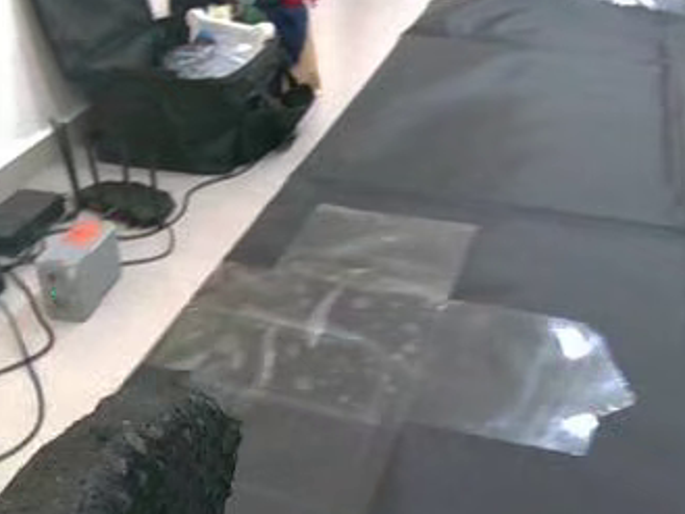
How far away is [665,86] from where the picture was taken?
0.610m

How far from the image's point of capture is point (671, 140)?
0.524m

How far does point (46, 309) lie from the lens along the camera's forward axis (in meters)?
1.556

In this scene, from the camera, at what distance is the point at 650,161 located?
0.499 metres

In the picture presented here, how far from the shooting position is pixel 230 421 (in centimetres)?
10.4

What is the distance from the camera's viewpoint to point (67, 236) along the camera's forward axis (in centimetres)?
156.9

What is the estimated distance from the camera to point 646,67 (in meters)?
0.643

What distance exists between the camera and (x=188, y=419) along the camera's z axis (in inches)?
3.57
